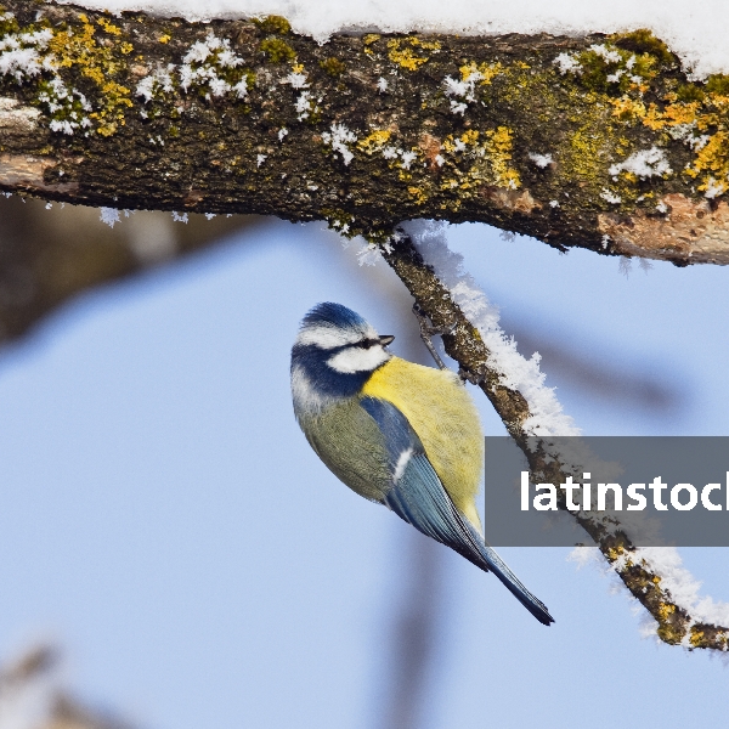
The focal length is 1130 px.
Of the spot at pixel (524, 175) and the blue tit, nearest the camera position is the spot at pixel (524, 175).
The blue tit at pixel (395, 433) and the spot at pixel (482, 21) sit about 136 millimetres from each other.
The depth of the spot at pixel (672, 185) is 206 millimetres.
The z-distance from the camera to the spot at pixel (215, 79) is 206 millimetres.
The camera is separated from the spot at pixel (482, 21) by 209 millimetres.
